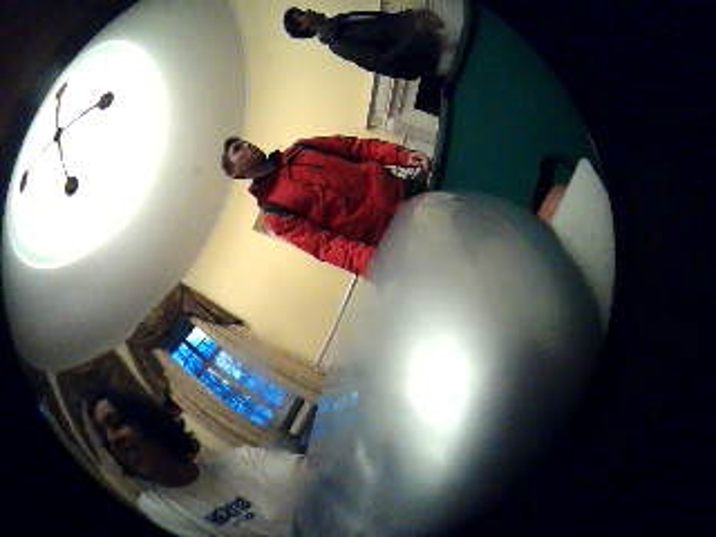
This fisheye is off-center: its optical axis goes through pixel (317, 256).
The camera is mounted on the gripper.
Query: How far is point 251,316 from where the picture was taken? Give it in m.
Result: 2.303 meters.
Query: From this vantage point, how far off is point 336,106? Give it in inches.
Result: 90.9 inches.
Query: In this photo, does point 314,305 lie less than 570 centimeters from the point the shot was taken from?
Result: Yep.
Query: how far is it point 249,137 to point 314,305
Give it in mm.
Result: 3291 millimeters.
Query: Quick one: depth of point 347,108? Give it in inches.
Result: 89.6 inches.
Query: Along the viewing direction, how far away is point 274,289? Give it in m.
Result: 2.395 meters.
